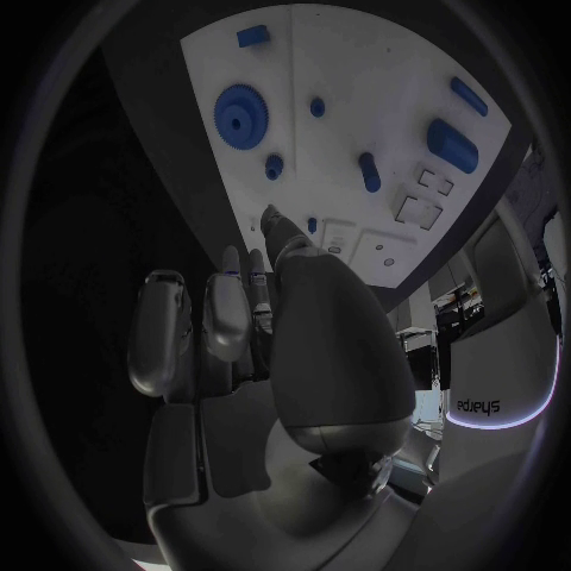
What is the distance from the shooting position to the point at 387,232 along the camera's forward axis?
0.774 ft

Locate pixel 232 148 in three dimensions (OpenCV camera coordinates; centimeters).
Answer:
(-6.4, -14.2, 17.2)

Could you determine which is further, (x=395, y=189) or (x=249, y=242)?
(x=249, y=242)

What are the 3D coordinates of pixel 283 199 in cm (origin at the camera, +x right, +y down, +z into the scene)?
(0.3, -10.4, 23.0)

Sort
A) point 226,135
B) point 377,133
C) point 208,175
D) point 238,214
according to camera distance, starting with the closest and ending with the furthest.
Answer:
point 377,133 < point 226,135 < point 208,175 < point 238,214

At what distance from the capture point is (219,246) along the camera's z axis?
0.361 m

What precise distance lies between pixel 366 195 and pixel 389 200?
0.036 metres

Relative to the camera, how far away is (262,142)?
164mm

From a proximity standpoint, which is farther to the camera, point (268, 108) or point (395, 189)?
point (395, 189)

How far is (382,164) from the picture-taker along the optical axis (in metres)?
0.144

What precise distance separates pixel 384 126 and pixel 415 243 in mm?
194

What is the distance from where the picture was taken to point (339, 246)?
28.0 cm

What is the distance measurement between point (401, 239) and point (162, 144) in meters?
0.413

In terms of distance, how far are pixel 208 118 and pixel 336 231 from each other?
22.9 centimetres

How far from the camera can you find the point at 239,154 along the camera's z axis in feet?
0.584

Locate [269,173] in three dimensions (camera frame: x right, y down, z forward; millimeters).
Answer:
(-16, -111, 179)

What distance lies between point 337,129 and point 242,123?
98 mm

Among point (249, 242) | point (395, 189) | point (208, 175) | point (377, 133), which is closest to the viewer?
point (377, 133)

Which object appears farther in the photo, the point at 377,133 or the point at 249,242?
the point at 249,242

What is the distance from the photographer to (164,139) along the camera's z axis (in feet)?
0.524

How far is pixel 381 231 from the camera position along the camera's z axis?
0.238m

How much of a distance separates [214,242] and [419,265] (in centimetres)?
47.3

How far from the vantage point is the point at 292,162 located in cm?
18.1
